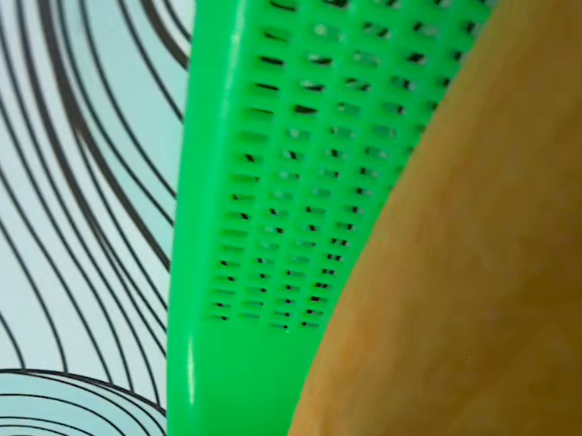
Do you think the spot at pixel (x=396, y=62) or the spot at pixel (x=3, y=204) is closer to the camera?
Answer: spot at pixel (x=396, y=62)
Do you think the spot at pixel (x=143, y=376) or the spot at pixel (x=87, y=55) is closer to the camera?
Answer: spot at pixel (x=87, y=55)
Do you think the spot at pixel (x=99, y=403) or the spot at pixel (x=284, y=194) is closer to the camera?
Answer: spot at pixel (x=284, y=194)
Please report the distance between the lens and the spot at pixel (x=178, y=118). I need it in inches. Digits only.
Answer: 7.6
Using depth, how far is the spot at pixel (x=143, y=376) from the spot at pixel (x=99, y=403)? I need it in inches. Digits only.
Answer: 1.2
